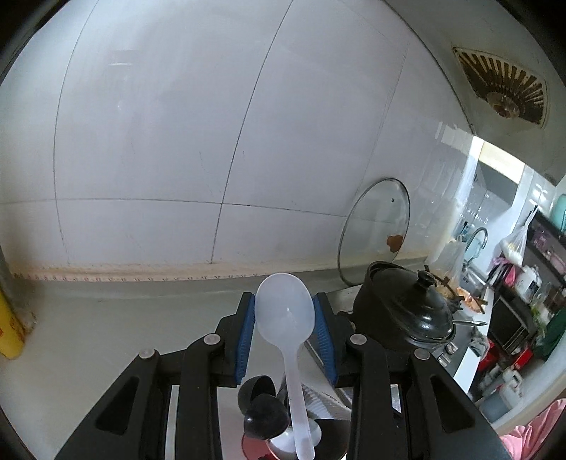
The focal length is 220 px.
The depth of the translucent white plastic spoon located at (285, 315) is 11 cm.
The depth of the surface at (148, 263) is 34 cm.
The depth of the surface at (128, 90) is 18 cm.
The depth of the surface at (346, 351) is 8 cm.
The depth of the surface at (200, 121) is 26 cm.
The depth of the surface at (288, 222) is 44 cm.
